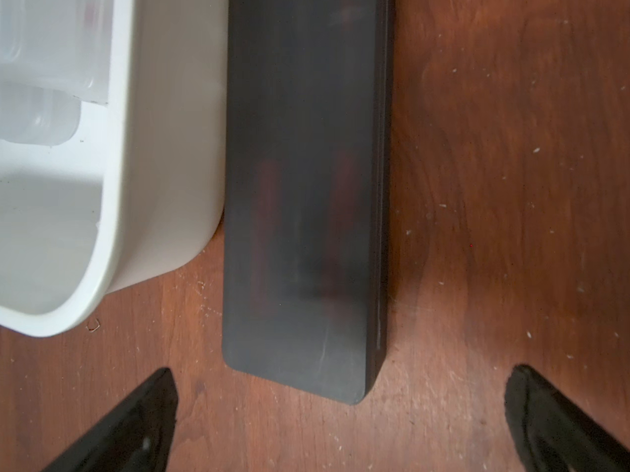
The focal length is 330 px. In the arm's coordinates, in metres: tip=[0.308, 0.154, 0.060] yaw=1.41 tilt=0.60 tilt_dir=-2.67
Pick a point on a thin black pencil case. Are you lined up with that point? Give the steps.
Thin black pencil case: at (304, 151)
Going straight down, the gripper lands at: (374, 348)
Gap right in the picture: about -0.029 m
Gap up in the picture: about 0.067 m
Picture right, in the arm's axes = (cos(yaw), sin(yaw)) = (cos(1.41), sin(1.41)) = (0.160, 0.987)
Picture up, in the arm's axes = (-sin(yaw), cos(yaw)) = (-0.987, 0.160)
Move = gap right * picture right + gap up * picture up = -0.029 * (0.160, 0.987) + 0.067 * (-0.987, 0.160) = (-0.071, -0.018) m
New position = tip + move = (0.308, 0.154) + (-0.071, -0.018) = (0.237, 0.136) m
Length of the move = sqrt((-0.071)^2 + (-0.018)^2) = 0.073 m
Lined up (within 0.02 m)? 0.073 >= 0.02, so no
